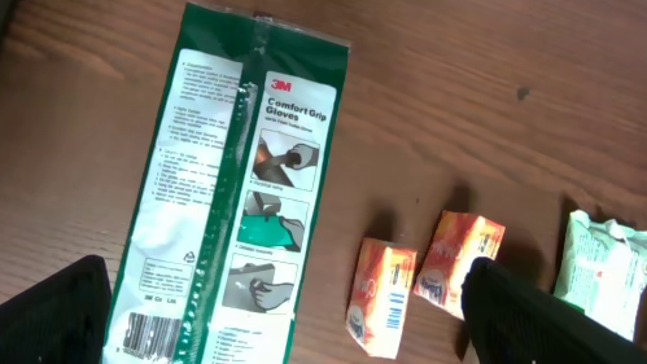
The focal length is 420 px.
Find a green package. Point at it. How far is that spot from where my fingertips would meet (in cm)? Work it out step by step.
Where the fingertips would meet: pixel (278, 280), depth ≈ 9.5 cm
Green package: pixel (206, 293), depth ≈ 30.6 cm
Forward = object depth − fingertip depth = 30.6 − 9.5 = 21.1 cm
Right of the fingertips ≈ -5.5 cm
Down from the fingertips ≈ 8.4 cm
Distance = √(forward² + right² + down²) = √(21.1² + (-5.5)² + 8.4²) = 23.4 cm
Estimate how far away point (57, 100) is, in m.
0.31
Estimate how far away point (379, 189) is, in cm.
35.3
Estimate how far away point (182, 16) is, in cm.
33.7
